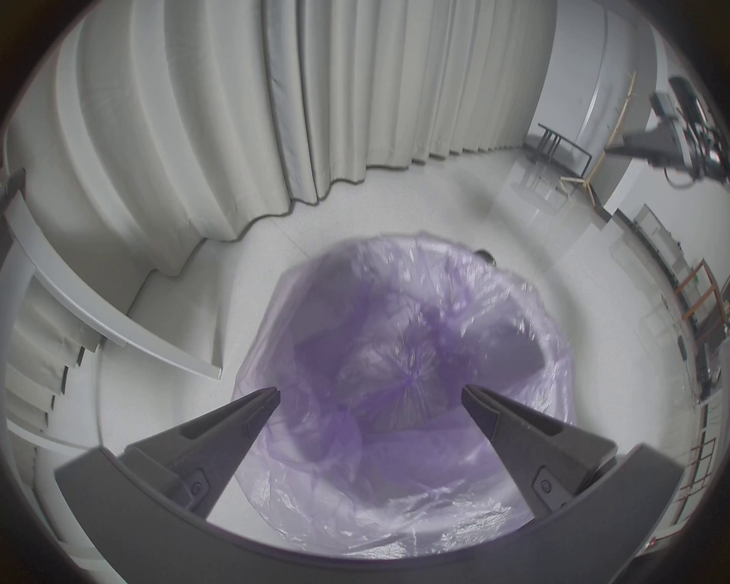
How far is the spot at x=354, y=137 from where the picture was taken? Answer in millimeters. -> The spot at x=354, y=137 sits about 559 mm away.
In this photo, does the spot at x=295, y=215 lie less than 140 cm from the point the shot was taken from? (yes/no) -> yes
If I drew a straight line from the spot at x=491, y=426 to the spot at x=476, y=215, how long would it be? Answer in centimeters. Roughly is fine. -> Just about 79 cm.
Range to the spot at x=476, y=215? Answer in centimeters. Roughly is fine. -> About 66 cm from the camera.
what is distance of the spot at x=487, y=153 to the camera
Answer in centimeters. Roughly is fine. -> It's 127 cm away.
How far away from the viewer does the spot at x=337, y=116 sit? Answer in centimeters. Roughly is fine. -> The depth is 50 cm.
